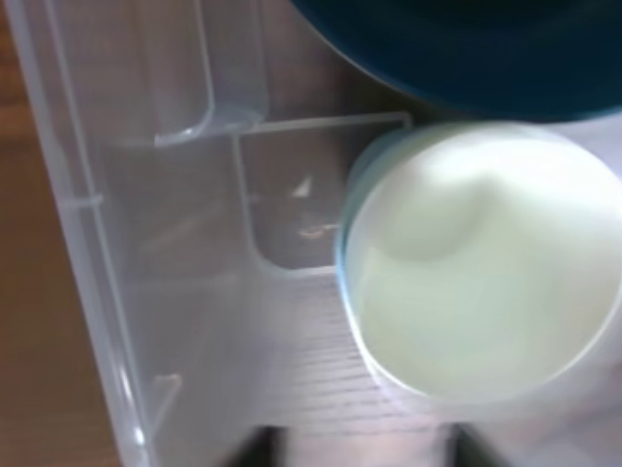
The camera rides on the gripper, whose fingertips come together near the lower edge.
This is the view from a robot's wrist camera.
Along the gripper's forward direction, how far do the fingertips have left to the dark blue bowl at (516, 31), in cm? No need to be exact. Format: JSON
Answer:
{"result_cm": 15}
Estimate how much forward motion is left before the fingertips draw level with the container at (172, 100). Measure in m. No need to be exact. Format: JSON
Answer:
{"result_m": 0.17}
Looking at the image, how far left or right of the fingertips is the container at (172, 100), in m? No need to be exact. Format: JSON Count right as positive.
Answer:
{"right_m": -0.07}
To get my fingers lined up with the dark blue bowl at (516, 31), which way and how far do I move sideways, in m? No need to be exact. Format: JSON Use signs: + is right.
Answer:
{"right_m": 0.06}
